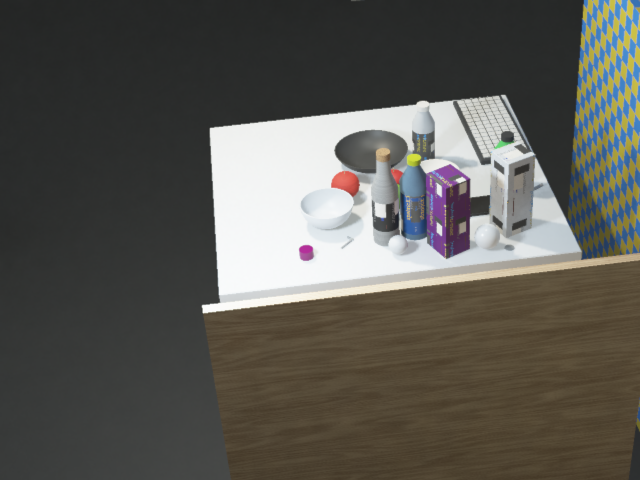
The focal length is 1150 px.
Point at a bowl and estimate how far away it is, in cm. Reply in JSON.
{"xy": [364, 149], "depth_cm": 288.0}
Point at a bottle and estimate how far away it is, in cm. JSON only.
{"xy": [413, 200], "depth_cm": 250.9}
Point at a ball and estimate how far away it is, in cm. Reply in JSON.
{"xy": [398, 244], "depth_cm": 250.7}
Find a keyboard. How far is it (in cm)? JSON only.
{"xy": [487, 124], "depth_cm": 291.8}
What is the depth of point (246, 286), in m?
2.481
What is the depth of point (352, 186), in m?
2.684
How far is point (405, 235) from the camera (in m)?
2.577
